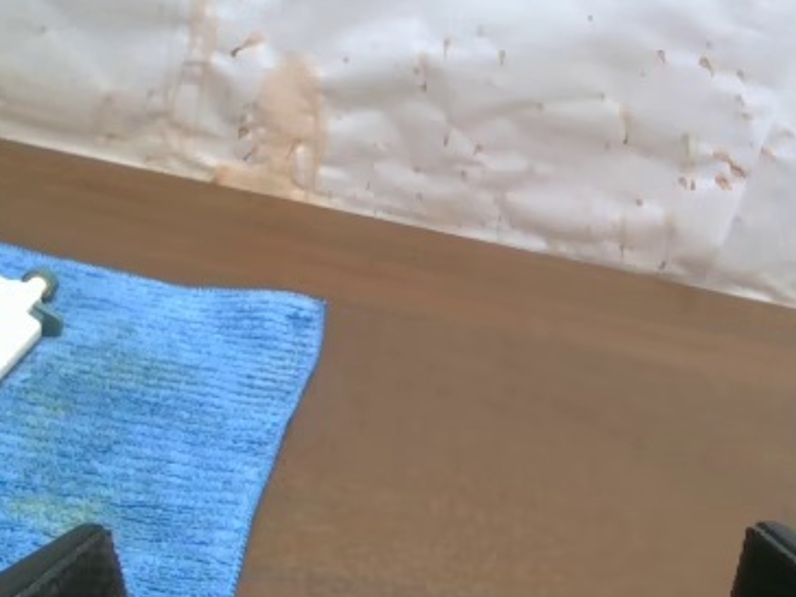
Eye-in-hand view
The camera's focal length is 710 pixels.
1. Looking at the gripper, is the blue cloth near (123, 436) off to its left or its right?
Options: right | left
left
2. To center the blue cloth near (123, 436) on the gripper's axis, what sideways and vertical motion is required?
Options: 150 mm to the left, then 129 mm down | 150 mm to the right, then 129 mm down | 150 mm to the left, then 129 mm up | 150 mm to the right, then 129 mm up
150 mm to the left, then 129 mm down
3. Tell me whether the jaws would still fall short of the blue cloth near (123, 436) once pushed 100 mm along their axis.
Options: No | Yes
Yes
